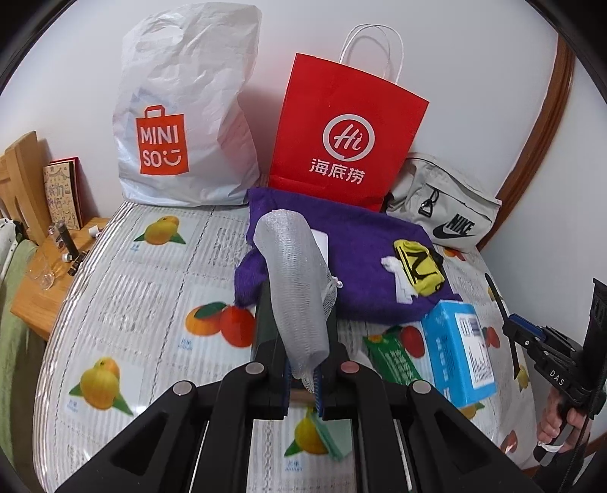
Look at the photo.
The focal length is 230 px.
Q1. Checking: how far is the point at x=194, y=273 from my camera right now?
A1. approximately 0.284 m

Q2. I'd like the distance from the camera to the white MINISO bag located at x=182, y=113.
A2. approximately 0.214 m

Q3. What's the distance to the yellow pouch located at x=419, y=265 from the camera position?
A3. approximately 0.375 m

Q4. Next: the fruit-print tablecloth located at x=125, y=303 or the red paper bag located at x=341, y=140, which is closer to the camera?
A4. the fruit-print tablecloth

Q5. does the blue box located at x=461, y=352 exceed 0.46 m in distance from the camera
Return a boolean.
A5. false

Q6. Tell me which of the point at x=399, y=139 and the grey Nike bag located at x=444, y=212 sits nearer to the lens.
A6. the point at x=399, y=139

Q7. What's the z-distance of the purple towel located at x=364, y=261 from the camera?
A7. approximately 0.377 m

